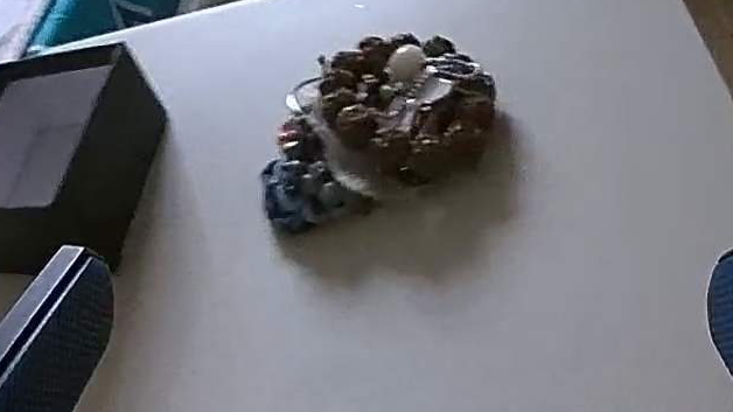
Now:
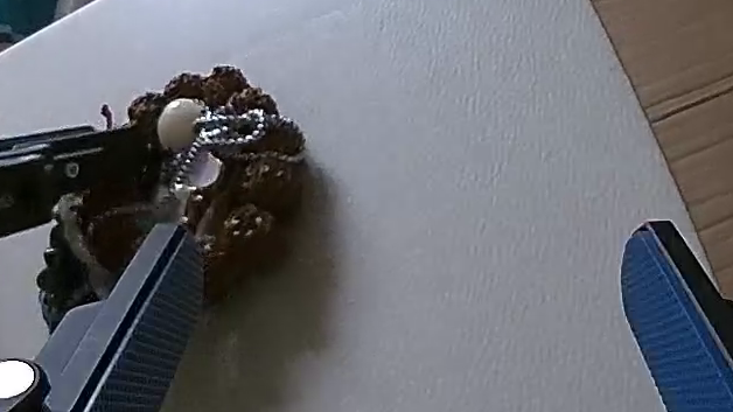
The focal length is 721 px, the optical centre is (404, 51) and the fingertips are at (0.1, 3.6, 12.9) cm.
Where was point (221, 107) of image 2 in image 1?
[442, 56]
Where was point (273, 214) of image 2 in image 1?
[484, 131]
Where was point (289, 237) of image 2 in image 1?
[483, 151]
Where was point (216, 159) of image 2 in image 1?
[448, 83]
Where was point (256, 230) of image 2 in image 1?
[475, 137]
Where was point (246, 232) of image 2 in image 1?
[468, 136]
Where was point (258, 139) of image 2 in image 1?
[473, 80]
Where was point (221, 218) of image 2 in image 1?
[442, 126]
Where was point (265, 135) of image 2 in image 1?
[477, 79]
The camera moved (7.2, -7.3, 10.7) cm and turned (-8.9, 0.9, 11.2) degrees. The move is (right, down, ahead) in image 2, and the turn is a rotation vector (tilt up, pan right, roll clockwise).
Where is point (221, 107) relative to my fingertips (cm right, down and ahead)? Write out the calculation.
In image 1: (442, 56)
Lens distortion: small
Without the rotation = (442, 56) rotated by (8.9, -0.9, -11.2) degrees = (420, -63)
Disparity in x = 420 - 221 = 199 px
Pixels from centre = 420 - 404 = 16 px
Depth = (focal length * move right - pixels from centre * move ahead) / disparity = (721 * 7.2 - 16 * 10.7) / 199 = (5191.2 - 171.2) / 199 = 5020 / 199 = 25.2 cm
Right of the camera: about -6.6 cm
Down from the camera: about 2.0 cm
From the fingertips = (right, down, depth) - fingertips = (-6.6, 2.0, 25.2) - (0.1, 3.6, 12.9) = (-6.7, -1.6, 12.3) cm
Is that point where the fingertips would close? no
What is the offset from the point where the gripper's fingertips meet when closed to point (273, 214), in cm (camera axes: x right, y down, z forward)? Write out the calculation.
In image 1: (484, 131)
Lens distortion: small
Without the rotation = (484, 131) rotated by (8.9, -0.9, -11.2) degrees = (475, 3)
Disparity in y = 3 - 214 = -211 px
Pixels from centre = 3 - 51 = -48 px
Depth = (focal length * move down - pixels from centre * move ahead) / disparity = (721 * (-7.3) - (-48) * 10.7) / (-211) = (-5263.3 - (-513.6)) / (-211) = -4749.7 / (-211) = 22.5 cm
Right of the camera: about -4.2 cm
Down from the camera: about 5.2 cm
From the fingertips = (right, down, depth) - fingertips = (-4.2, 5.2, 22.5) - (0.1, 3.6, 12.9) = (-4.3, 1.6, 9.6) cm
Is that point where the fingertips would close? no
